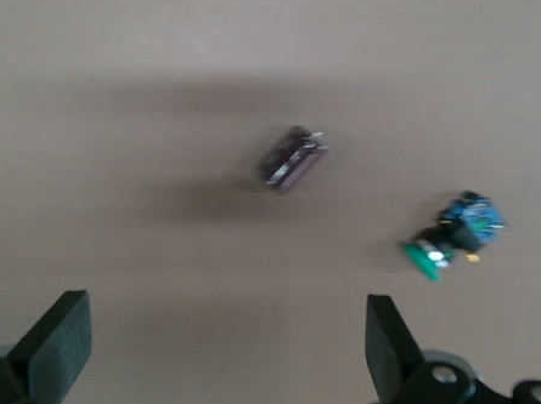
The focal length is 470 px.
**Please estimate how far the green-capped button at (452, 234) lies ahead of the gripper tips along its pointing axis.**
0.218 metres or so.

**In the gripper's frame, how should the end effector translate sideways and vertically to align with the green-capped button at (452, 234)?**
Move the gripper 0.170 metres to the right and 0.051 metres down.

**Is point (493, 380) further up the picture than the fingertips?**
No.

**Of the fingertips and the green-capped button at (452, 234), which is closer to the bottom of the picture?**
The fingertips are nearer the bottom of the picture than the green-capped button at (452, 234).

